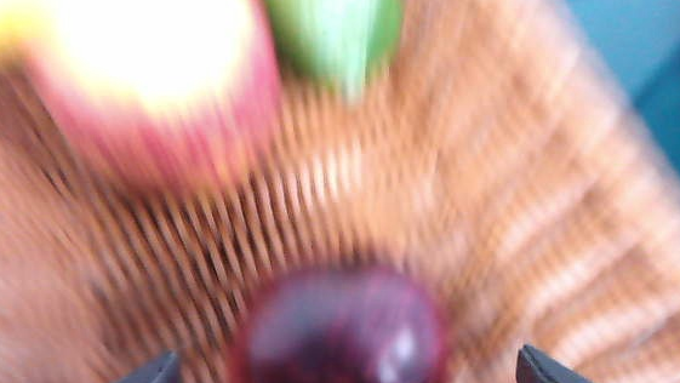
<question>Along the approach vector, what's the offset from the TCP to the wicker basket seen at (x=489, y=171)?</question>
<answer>Approximately 0.081 meters.</answer>
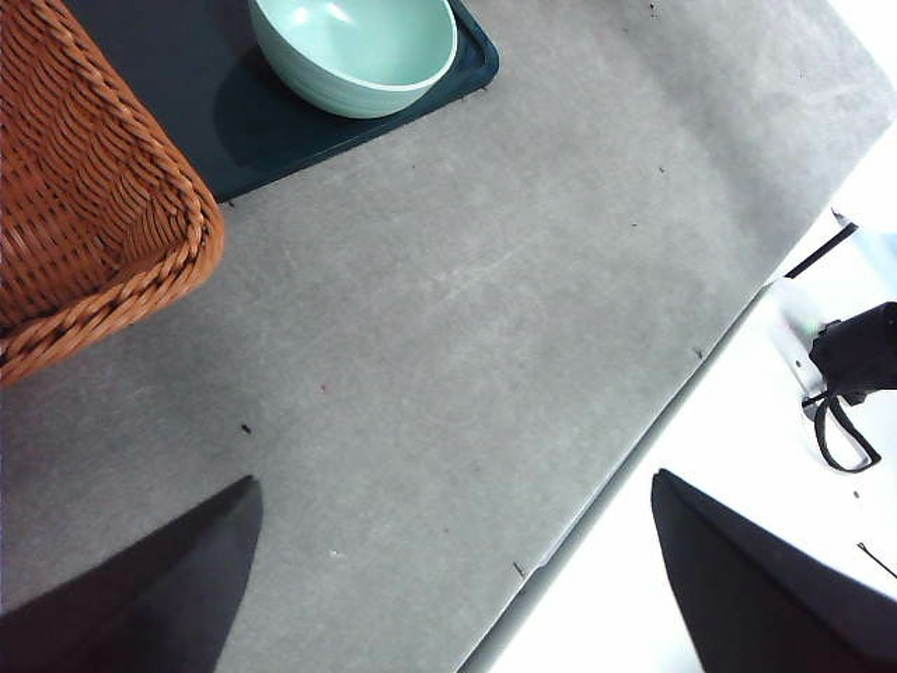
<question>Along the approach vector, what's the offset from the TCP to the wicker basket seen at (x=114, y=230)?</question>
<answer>Approximately 0.183 meters.</answer>
